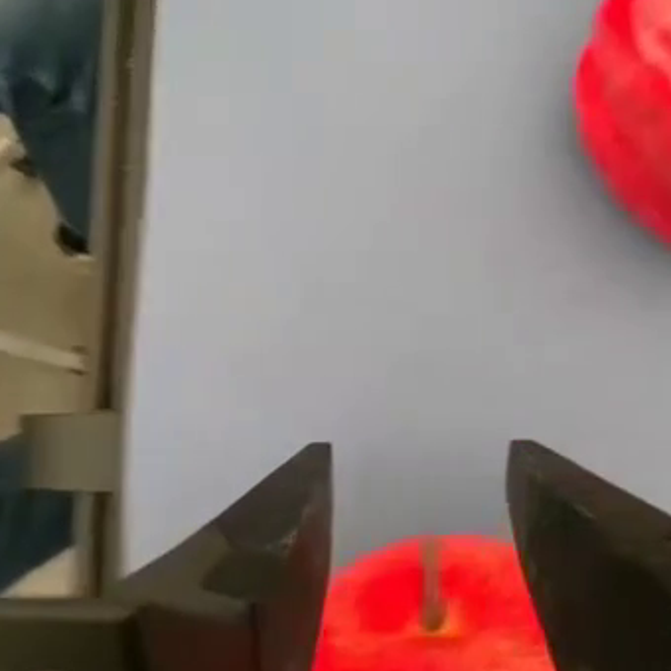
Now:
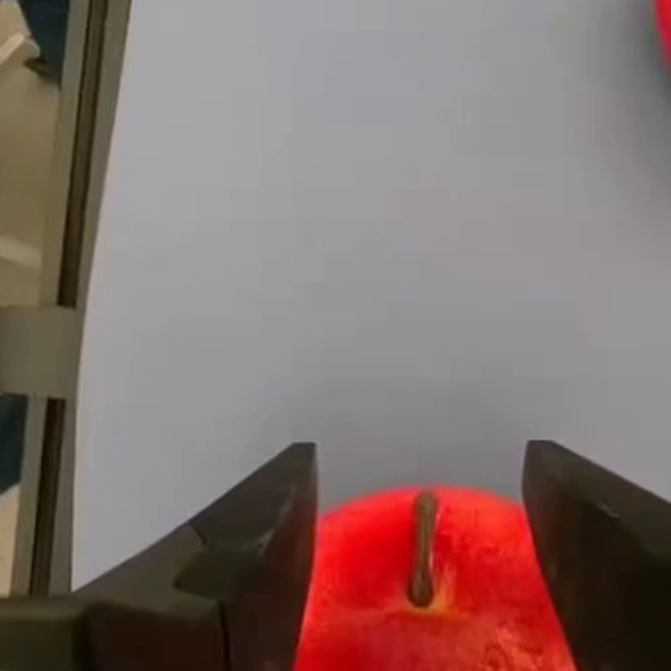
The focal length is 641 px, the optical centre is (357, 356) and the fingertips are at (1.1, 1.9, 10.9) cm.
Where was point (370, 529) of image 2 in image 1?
[384, 573]
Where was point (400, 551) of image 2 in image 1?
[411, 588]
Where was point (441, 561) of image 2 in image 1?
[446, 593]
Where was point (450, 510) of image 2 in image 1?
[452, 551]
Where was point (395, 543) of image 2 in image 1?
[406, 582]
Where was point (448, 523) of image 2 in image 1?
[451, 562]
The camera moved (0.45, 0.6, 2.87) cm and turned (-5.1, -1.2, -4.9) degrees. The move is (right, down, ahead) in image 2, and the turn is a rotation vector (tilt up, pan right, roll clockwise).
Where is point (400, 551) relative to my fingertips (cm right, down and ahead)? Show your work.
Match in image 1: (411, 588)
Lens distortion: small, but the shift is too small to rely on once the turn is undone
Depth ≈ 12.5 cm
Right of the camera = (x - centre x) · depth / focal length = (400 - 357) · 12.5 / 641 = 0.8 cm
Down from the camera = (y - centre y) · depth / focal length = (551 - 356) · 12.5 / 641 = 3.8 cm
Offset = (right, down, depth) - fingertips = (0.8, 3.8, 12.5) - (1.1, 1.9, 10.9) = (-0.3, 1.9, 1.6) cm
Would closing now pinch that exact spot? no
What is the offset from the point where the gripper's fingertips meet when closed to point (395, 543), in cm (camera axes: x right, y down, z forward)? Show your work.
Match in image 1: (406, 582)
Lens distortion: small, but the shift is too small to rely on once the turn is undone
Depth ≈ 12.5 cm
Right of the camera = (x - centre x) · depth / focal length = (395 - 357) · 12.5 / 641 = 0.7 cm
Down from the camera = (y - centre y) · depth / focal length = (543 - 356) · 12.5 / 641 = 3.6 cm
Offset = (right, down, depth) - fingertips = (0.7, 3.6, 12.5) - (1.1, 1.9, 10.9) = (-0.4, 1.7, 1.6) cm
Would closing now pinch that exact spot? no
